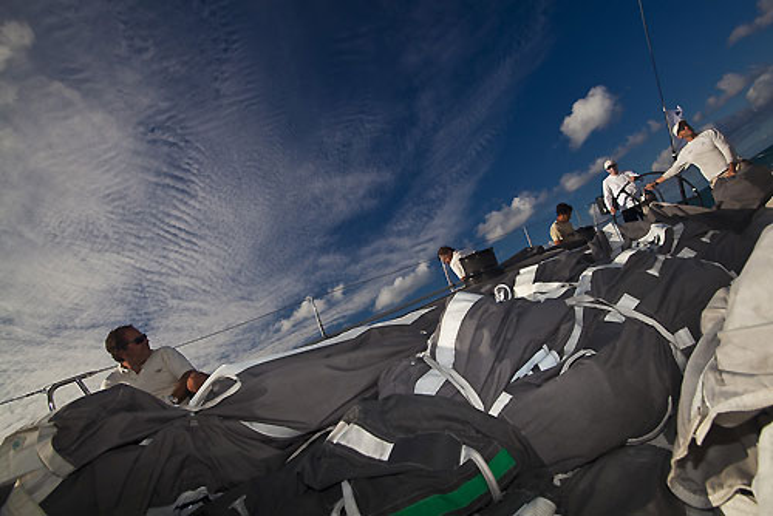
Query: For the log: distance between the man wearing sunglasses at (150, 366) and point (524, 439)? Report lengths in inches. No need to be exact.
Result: Approximately 92 inches.
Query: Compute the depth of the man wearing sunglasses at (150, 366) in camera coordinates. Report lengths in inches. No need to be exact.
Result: Approximately 105 inches.
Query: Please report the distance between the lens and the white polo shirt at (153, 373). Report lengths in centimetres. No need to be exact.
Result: It's roughly 267 centimetres from the lens.
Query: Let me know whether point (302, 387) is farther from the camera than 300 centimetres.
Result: no
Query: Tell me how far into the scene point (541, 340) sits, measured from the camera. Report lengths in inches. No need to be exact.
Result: Roughly 59 inches from the viewpoint.
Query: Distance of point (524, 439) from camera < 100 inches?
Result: yes
